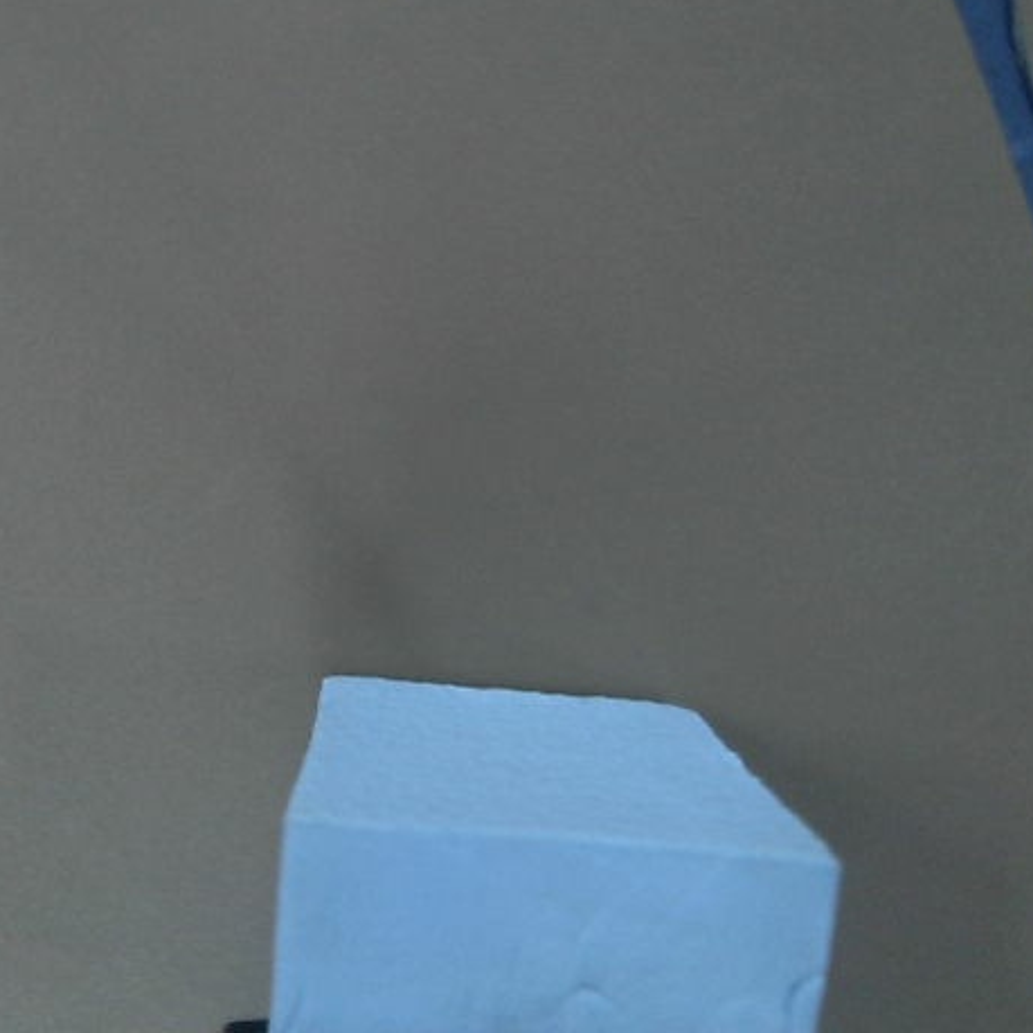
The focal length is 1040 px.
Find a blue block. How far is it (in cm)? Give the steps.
Pixel: (516, 863)
Edge pixels: (284, 853), (838, 877)
Apparent size = √((838 - 284)² + (877 - 853)²) = 555 px
True size ≈ 6.2 cm
Depth = focal length × true size / apparent size = 1040 × 6.2 / 555 = 11.6 cm
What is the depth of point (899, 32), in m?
0.172
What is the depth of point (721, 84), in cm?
17.2
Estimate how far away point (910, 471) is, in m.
0.178
